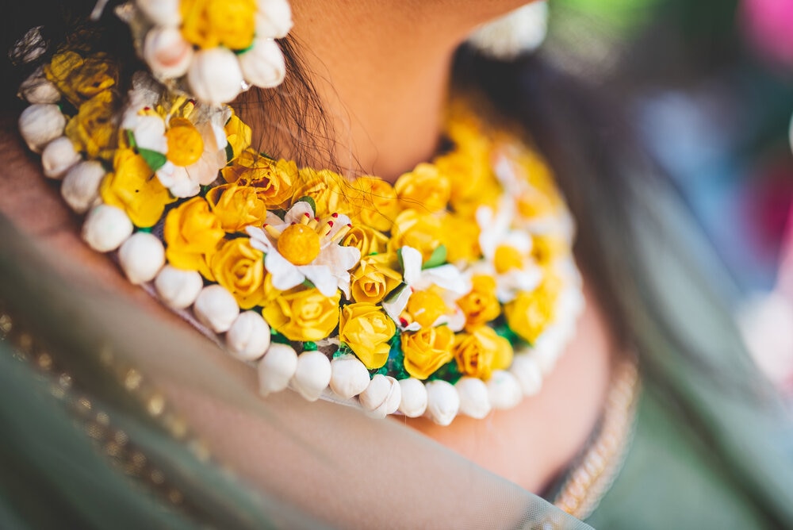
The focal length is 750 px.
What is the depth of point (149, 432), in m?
0.19
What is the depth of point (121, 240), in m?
0.19
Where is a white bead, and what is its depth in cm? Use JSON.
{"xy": [215, 75], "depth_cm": 17.2}
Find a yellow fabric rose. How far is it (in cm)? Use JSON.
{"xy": [192, 236], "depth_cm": 18.8}
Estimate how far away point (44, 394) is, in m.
0.18
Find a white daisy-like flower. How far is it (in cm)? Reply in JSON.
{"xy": [306, 249], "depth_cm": 19.4}
